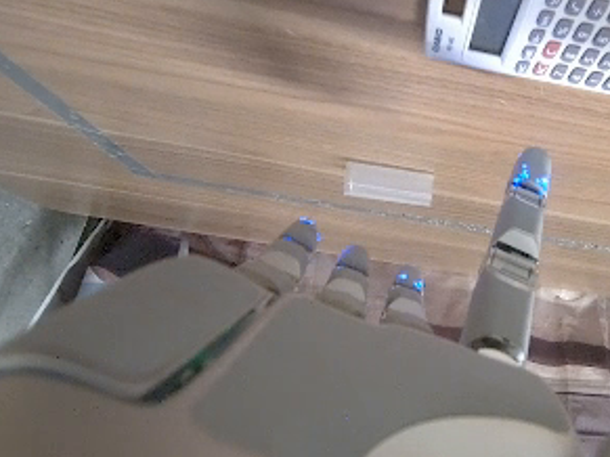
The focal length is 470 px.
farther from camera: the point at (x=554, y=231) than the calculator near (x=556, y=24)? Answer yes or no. Yes.
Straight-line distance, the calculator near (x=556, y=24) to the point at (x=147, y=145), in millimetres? 317 millimetres.
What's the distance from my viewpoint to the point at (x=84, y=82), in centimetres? 31.3 centimetres.
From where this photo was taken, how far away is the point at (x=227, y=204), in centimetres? 51.9 centimetres.
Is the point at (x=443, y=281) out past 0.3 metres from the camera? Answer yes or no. Yes.
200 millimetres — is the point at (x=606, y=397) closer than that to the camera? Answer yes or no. No.
